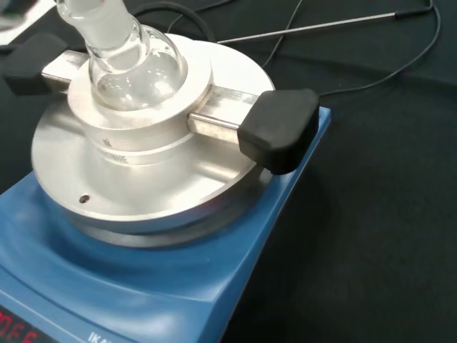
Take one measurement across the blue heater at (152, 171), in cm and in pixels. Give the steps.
True size ≈ 15.2 cm
Edges: (33, 171), (301, 171)
Size in the image = 301 − 33 = 268 px
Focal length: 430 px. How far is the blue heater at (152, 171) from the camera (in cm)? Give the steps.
Depth = focal length × true size / size in the image = 430 × 15.2 / 268 = 24.4 cm
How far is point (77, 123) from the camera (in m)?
0.256
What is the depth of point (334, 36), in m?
0.423
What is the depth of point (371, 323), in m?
0.252
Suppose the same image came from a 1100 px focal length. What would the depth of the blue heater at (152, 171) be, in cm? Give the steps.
Depth = focal length × true size / size in the image = 1100 × 15.2 / 268 = 62.4 cm
